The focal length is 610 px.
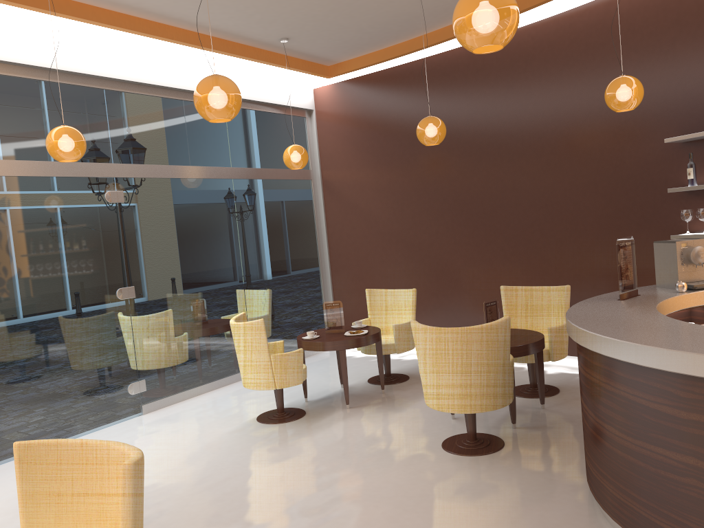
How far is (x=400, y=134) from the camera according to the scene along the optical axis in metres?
8.03

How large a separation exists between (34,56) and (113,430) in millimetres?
3598

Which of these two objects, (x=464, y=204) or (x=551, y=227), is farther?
(x=464, y=204)

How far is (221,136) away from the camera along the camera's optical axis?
748 centimetres

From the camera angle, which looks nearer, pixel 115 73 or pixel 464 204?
pixel 115 73

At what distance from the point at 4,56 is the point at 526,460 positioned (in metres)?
5.46

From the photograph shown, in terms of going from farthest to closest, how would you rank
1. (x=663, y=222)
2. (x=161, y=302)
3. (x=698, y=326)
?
1. (x=161, y=302)
2. (x=663, y=222)
3. (x=698, y=326)

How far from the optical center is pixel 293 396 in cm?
659

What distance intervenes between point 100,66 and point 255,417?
3822mm

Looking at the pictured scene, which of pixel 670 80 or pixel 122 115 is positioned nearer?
pixel 670 80

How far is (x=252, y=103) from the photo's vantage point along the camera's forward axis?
26.0ft

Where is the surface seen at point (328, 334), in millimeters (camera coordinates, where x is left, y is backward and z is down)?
(238, -6306, 729)

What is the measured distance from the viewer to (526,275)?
7084 mm

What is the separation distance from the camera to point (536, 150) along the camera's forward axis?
6828mm

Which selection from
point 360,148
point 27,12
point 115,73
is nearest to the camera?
point 27,12

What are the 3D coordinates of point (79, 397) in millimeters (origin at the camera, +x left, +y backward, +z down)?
(2627, -5875, 1282)

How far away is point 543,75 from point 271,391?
462cm

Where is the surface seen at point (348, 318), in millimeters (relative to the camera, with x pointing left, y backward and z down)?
(55, -8870, 795)

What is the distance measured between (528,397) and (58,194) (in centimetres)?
484

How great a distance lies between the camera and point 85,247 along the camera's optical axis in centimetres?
599

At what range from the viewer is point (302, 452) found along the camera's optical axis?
192 inches

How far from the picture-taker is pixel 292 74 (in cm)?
820

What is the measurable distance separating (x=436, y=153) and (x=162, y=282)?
3.69 metres
